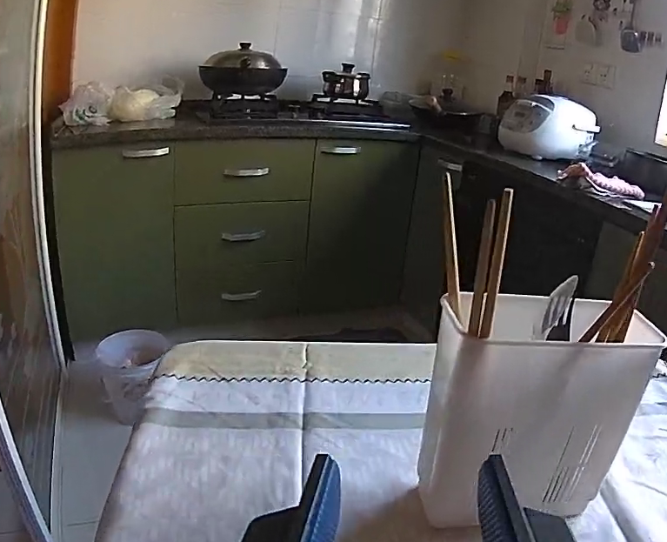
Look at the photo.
Q1. At what distance from the camera does point (539, 393) appear?
A1. 1.0 feet

Q2. Not the pixel distance, the real one: how far is point (250, 98) from point (65, 360)?
A2. 3.8 feet

Q3. What depth does the camera see point (417, 313) at?
A3. 6.7 feet

Q4. Say whether point (250, 98) is located less than 3 feet from the camera that shot this. (Y/N)
A4. N

